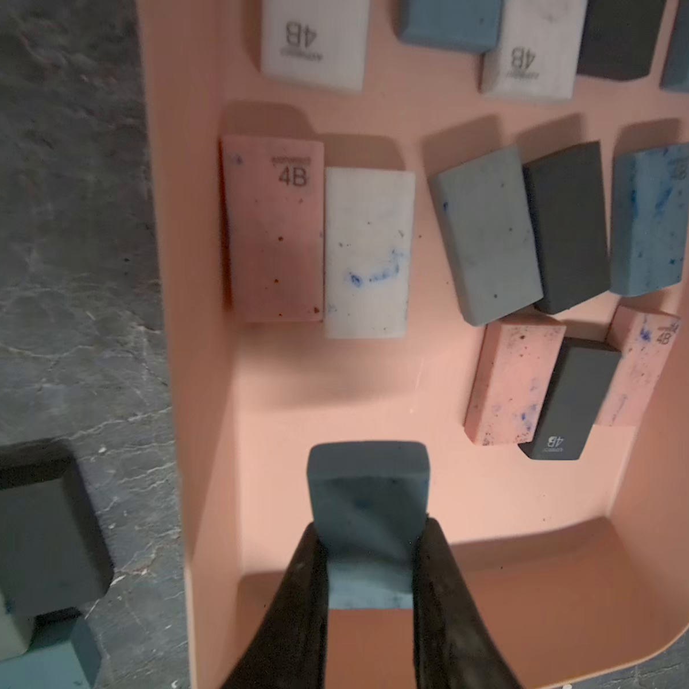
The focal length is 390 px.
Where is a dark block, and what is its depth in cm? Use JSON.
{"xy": [633, 39], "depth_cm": 10.6}
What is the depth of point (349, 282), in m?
0.107
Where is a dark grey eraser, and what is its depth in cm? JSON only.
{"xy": [564, 178], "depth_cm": 10.9}
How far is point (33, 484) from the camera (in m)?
0.106
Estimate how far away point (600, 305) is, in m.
0.140
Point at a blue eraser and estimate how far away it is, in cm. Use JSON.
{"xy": [651, 178], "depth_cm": 11.9}
